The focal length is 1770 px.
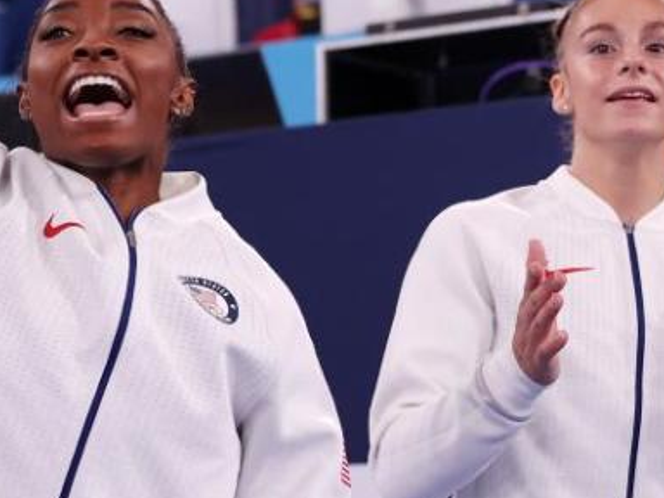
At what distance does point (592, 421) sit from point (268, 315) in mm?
586

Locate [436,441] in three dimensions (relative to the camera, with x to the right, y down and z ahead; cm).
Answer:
(15, 27, 253)

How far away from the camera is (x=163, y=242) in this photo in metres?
2.26

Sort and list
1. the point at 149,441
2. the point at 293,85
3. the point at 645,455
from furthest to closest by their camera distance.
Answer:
the point at 293,85 → the point at 645,455 → the point at 149,441

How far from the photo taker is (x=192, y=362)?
86.1 inches

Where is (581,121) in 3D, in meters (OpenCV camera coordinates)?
(0.40, -0.20, 2.84)

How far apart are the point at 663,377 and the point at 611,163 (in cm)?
37

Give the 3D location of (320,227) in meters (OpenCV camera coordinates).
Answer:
(-0.03, -0.05, 4.08)

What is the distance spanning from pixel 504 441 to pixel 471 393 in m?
0.09

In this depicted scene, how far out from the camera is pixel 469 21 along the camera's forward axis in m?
4.33

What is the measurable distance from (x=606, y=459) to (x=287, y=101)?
107 inches

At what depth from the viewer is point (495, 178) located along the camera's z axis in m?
3.92

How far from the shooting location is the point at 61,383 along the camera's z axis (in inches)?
82.8

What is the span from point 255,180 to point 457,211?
1.40 meters

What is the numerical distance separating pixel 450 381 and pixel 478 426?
18 centimetres

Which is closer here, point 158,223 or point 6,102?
point 158,223

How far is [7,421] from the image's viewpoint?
2.10m

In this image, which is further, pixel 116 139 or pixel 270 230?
pixel 270 230

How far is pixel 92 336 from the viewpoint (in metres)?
2.14

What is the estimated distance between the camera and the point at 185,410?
7.09 feet

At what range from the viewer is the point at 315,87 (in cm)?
514

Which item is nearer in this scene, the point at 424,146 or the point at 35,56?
the point at 35,56

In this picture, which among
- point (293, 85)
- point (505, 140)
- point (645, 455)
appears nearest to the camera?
point (645, 455)
